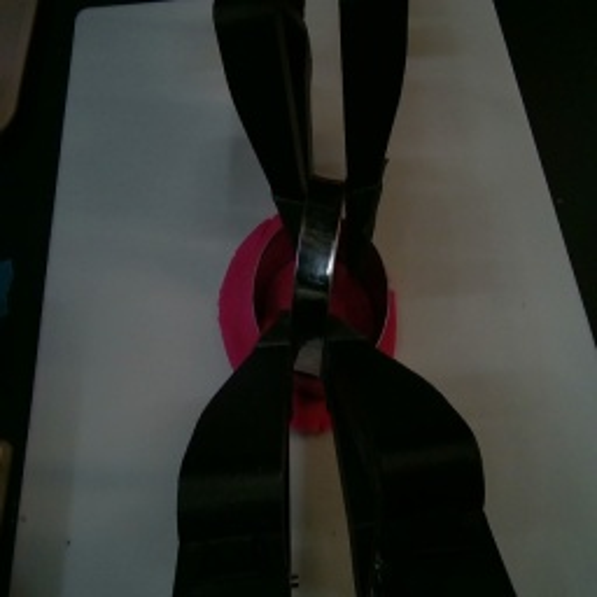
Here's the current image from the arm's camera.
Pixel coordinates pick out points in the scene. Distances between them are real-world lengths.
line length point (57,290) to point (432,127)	16.8 cm.
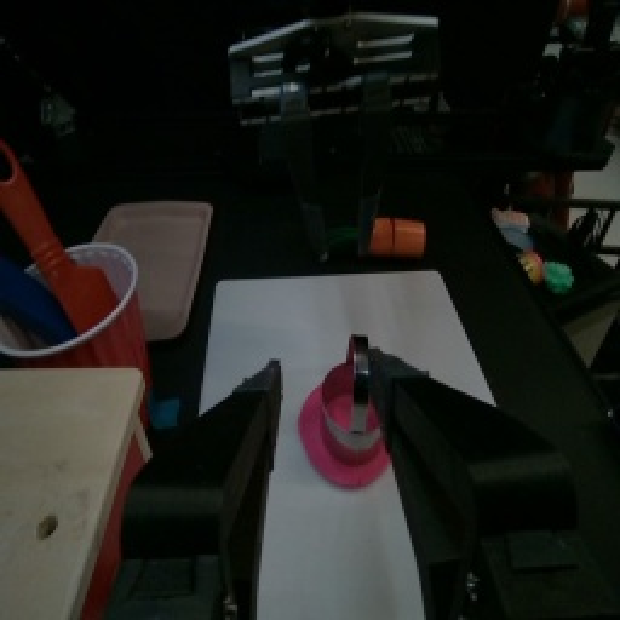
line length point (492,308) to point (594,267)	38.3 cm.
